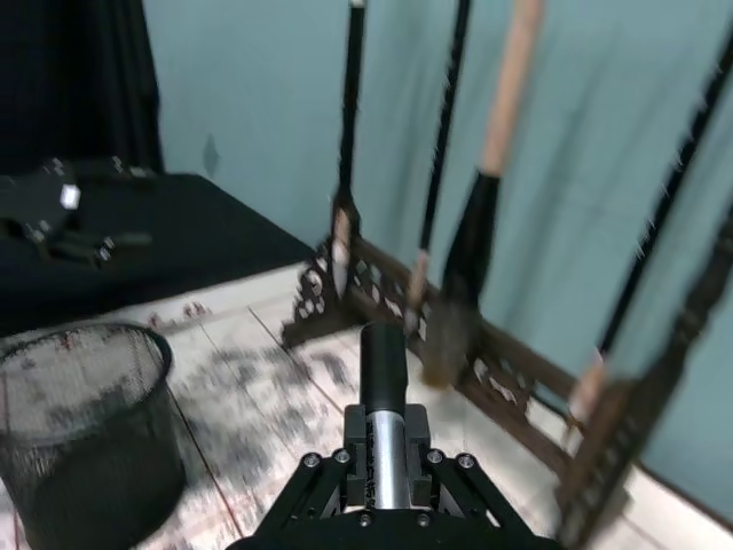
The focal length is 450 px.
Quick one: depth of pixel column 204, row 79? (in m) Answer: roughly 0.749 m
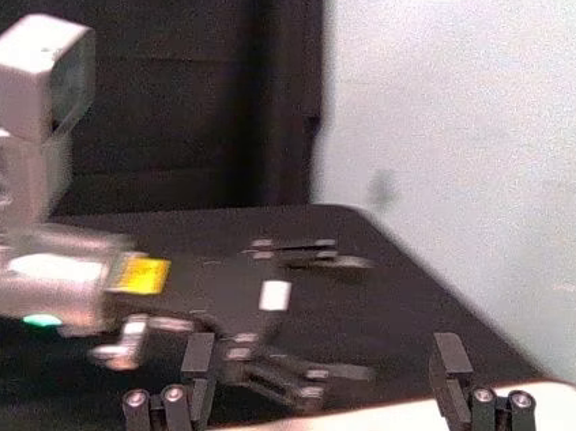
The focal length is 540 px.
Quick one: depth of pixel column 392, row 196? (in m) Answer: roughly 0.767 m
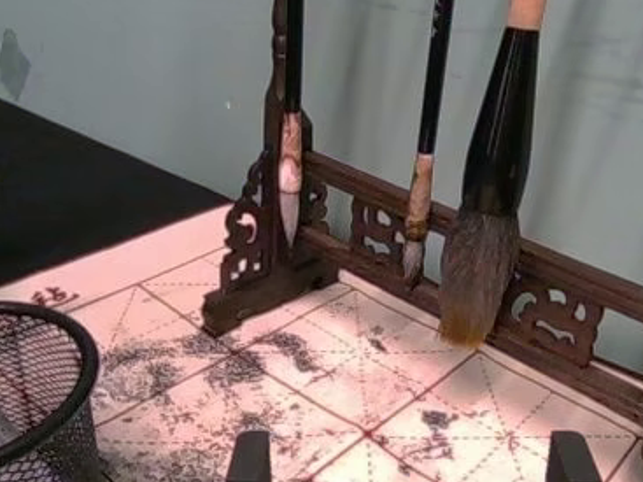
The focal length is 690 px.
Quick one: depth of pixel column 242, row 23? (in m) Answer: roughly 0.538 m
